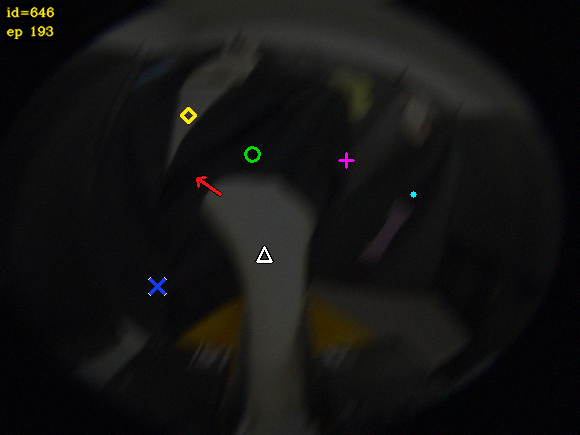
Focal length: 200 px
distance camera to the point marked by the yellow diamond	21cm
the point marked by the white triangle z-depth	12cm
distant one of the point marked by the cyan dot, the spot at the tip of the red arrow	the point marked by the cyan dot
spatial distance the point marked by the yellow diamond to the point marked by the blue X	28cm
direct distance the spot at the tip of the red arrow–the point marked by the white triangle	15cm
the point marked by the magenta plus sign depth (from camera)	23cm
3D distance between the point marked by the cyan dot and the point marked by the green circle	75cm
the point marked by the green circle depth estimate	21cm
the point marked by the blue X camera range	22cm
